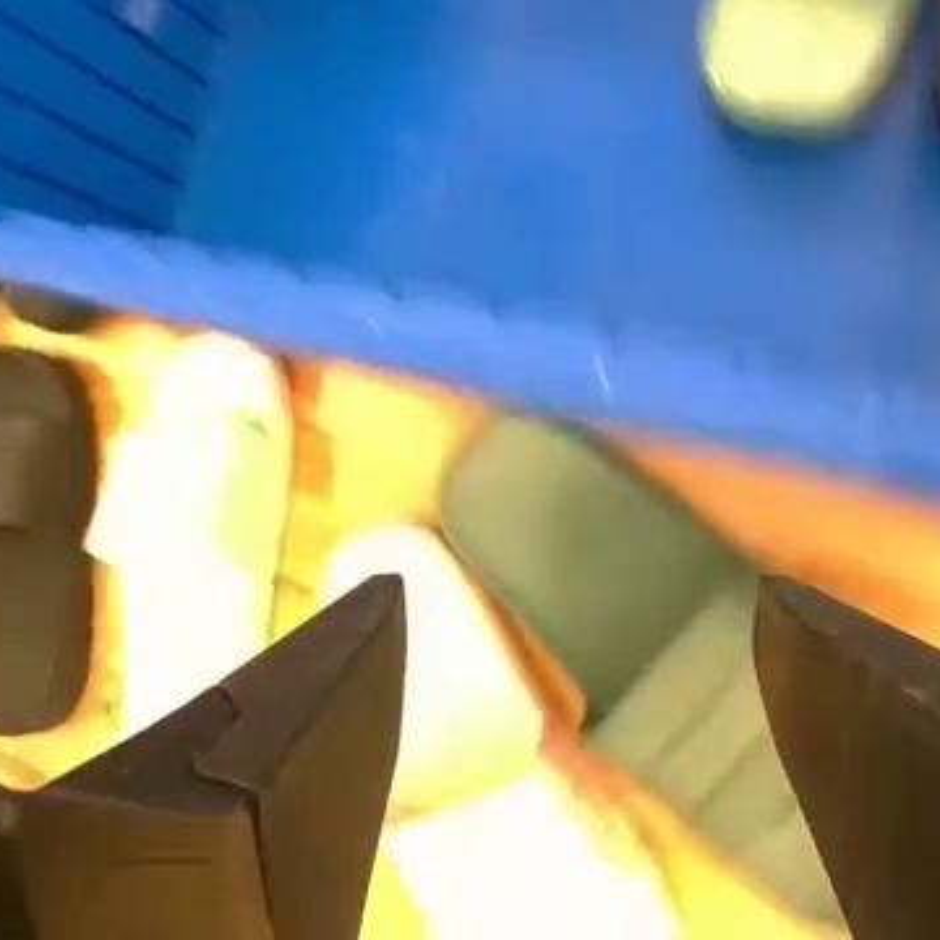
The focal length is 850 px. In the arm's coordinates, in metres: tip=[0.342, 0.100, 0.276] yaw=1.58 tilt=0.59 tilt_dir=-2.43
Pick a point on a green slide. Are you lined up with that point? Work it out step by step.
Green slide: pixel (630, 656)
Spot straight below the gripper: (804, 557)
Error right in the image ≈ -0.069 m
Error up in the image ≈ -0.041 m
Image right, in the arm's axes = (cos(yaw), sin(yaw)) = (cos(1.58), sin(1.58)) = (-0.009, 1.000)
Image up, in the arm's axes = (-sin(yaw), cos(yaw)) = (-1.000, -0.009)
Move = error right × image right + error up × image up = -0.069 × (-0.009, 1.000) + (-0.041) × (-1.000, -0.009) = (0.042, -0.069) m
Target = tip + move = (0.342, 0.100) + (0.042, -0.069) = (0.384, 0.031) m
Distance to move = √(0.042² + (-0.069)²) = 0.081 m
Lined up (within 0.02 m)? 0.081 ≥ 0.02, so no
